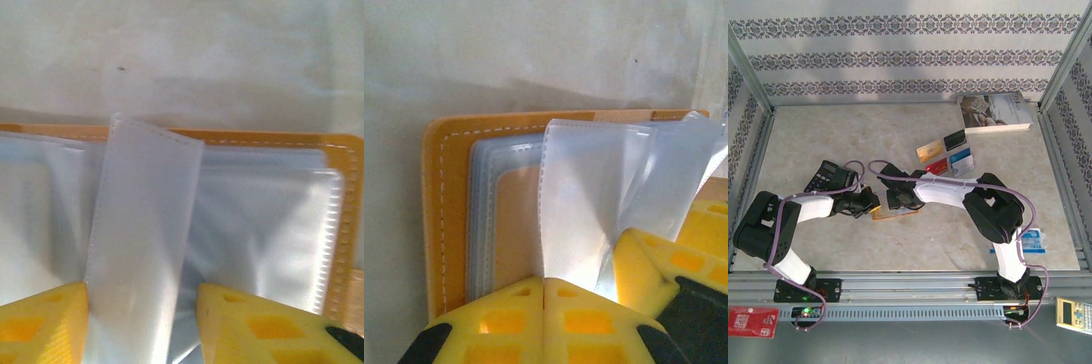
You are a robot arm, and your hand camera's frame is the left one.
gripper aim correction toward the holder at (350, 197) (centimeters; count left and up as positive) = [-6.1, 3.1]
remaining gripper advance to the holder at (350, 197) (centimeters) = 0.9
